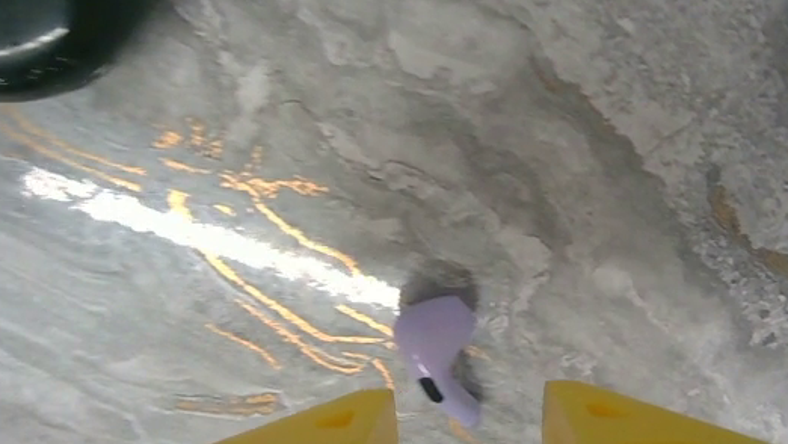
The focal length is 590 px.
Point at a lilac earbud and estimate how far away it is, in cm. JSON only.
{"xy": [432, 329], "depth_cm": 12.0}
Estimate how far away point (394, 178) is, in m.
0.11
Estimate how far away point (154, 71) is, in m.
0.11
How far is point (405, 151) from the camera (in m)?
0.11
